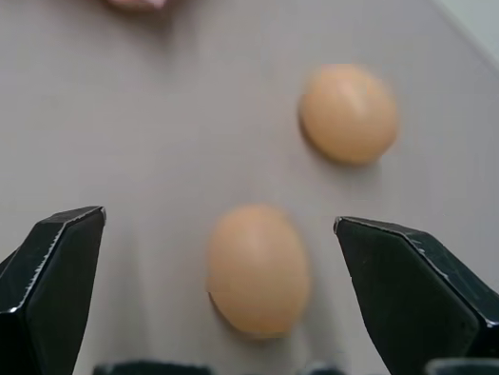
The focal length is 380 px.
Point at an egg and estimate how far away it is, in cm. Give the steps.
Pixel: (348, 110)
Endpoints: (307, 86), (391, 144)
Span in pixels = sqrt((391 - 307)**2 + (144 - 86)**2) = 102 px
Actual span ~ 4.7 cm
Depth = focal length * actual span / span in pixels = 380 * 4.7 / 102 = 17.5 cm
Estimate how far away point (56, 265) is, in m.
0.07
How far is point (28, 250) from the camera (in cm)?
6.7
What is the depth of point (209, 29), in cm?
18.6
